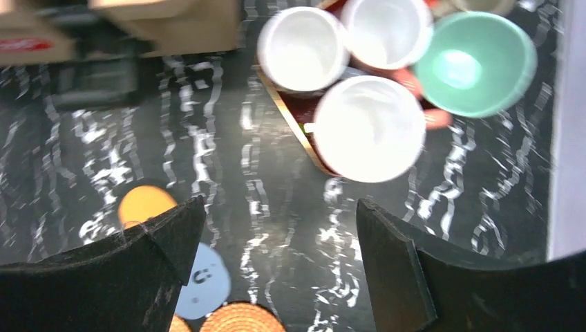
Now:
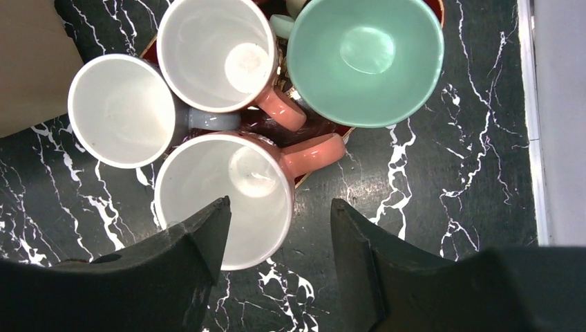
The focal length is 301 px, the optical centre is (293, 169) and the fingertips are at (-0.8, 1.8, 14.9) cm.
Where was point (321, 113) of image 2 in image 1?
[427, 97]
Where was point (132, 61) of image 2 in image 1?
[320, 14]
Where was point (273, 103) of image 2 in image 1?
[407, 77]
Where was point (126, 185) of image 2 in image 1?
[231, 124]
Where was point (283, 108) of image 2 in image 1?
[412, 82]
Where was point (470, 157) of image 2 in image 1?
[509, 169]
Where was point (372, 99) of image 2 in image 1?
[457, 101]
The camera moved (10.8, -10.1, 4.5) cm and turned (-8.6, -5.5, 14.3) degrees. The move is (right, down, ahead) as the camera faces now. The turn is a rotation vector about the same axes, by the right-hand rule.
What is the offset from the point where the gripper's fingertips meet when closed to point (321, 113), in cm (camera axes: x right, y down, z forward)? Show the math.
Same point in image 1: (427, 97)
Lens distortion: small
Corrected for the turn = (427, 97) rotated by (8.6, 5.5, -14.3) degrees = (442, 4)
Parallax in x = 442 - 321 = 121 px
Pixels from centre = 442 - 293 = 149 px
Depth = (focal length * move right - pixels from centre * move ahead) / parallax = (301 * 10.8 - 149 * 4.5) / 121 = (3250.8 - 670.5) / 121 = 2580.3 / 121 = 21.3 cm
Right of the camera = (x - centre x) * depth / focal length = (321 - 293) * 21.3 / 301 = 2.0 cm
Down from the camera = (y - centre y) * depth / focal length = (113 - 169) * 21.3 / 301 = -4.0 cm
From the fingertips = (right, down, depth) - fingertips = (2.0, -4.0, 21.3) - (-0.8, 1.8, 14.9) = (2.8, -5.8, 6.4) cm
Would the fingertips close on that exact spot? no
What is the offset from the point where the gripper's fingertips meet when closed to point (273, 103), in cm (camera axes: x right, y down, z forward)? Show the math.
Same point in image 1: (407, 77)
Lens distortion: small
Corrected for the turn = (407, 77) rotated by (8.6, 5.5, -14.3) degrees = (415, -13)
Parallax in x = 415 - 273 = 142 px
Pixels from centre = 415 - 293 = 122 px
Depth = (focal length * move right - pixels from centre * move ahead) / parallax = (301 * 10.8 - 122 * 4.5) / 142 = (3250.8 - 549) / 142 = 2701.8 / 142 = 19.0 cm
Right of the camera = (x - centre x) * depth / focal length = (273 - 293) * 19.0 / 301 = -1.3 cm
Down from the camera = (y - centre y) * depth / focal length = (103 - 169) * 19.0 / 301 = -4.2 cm
From the fingertips = (right, down, depth) - fingertips = (-1.3, -4.2, 19.0) - (-0.8, 1.8, 14.9) = (-0.5, -6.0, 4.1) cm
Would the fingertips close on that exact spot? no
